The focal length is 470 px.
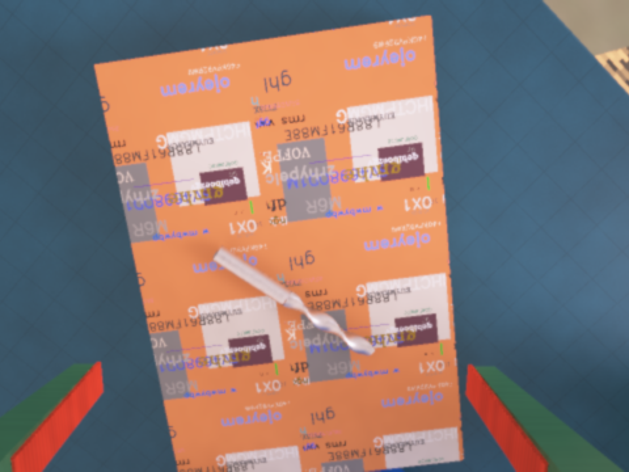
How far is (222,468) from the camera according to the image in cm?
25.0

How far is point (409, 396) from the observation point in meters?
0.245

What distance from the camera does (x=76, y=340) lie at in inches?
10.18

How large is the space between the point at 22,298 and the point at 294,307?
0.152 meters

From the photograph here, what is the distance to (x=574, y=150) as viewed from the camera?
9.82 inches

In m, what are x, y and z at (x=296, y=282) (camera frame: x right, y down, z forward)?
(-0.009, 0.023, 0.231)

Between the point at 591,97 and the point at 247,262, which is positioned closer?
the point at 247,262

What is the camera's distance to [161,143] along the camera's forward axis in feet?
0.707

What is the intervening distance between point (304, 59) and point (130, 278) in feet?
0.478

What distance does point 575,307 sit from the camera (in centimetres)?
26.6

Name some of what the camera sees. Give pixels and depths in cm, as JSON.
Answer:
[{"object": "book", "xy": [313, 218], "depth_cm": 22.5}]

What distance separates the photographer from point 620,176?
25.3 centimetres

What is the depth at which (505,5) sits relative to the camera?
23.4 centimetres

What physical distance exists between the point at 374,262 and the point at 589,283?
0.409 feet

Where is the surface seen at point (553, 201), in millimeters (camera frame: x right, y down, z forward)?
(125, -18, 254)

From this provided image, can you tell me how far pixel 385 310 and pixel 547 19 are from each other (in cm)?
16.2

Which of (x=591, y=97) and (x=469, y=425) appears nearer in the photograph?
(x=591, y=97)
